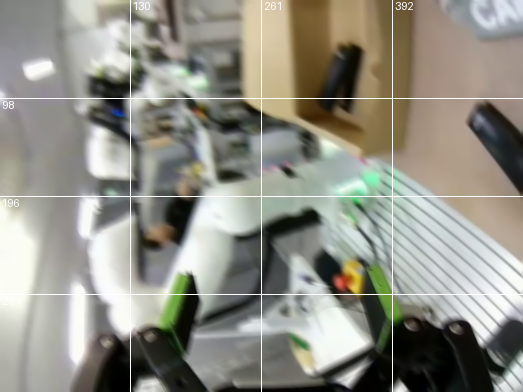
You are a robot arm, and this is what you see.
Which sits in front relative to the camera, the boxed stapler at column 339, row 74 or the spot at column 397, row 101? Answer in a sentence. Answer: The nearer one is the spot at column 397, row 101.
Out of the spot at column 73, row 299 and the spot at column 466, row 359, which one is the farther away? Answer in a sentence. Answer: The spot at column 73, row 299 is further.
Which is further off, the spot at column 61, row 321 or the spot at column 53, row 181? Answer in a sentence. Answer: I think the spot at column 53, row 181.
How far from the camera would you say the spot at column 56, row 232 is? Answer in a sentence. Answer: Its depth is about 2.70 metres.
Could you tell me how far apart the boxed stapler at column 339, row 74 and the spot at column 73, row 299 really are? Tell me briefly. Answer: Approximately 3.26 metres.
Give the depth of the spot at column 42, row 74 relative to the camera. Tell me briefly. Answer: About 2.87 metres from the camera.
